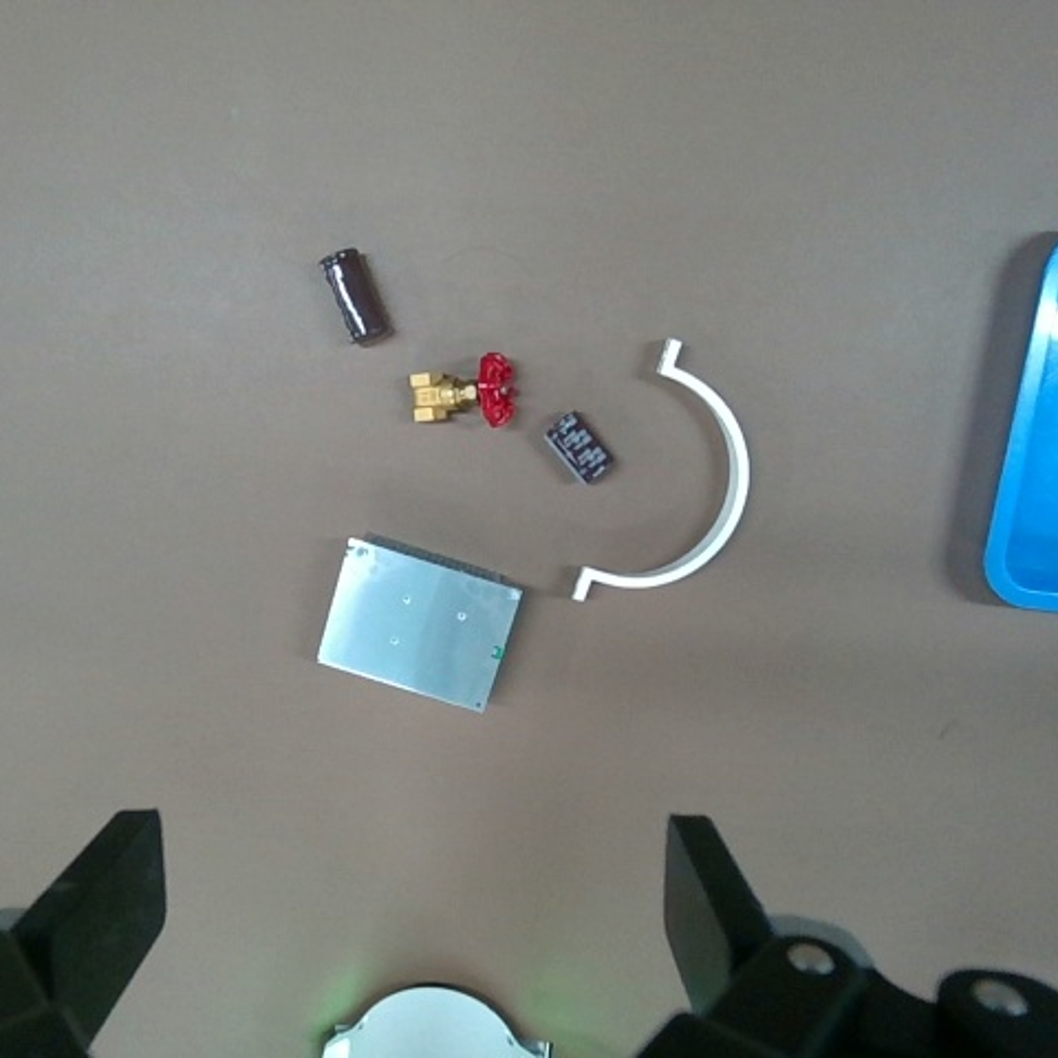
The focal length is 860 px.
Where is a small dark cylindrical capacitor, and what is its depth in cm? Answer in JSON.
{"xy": [344, 270], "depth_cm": 59.5}
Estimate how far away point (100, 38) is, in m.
0.60
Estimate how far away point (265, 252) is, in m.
0.62
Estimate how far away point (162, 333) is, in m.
0.64
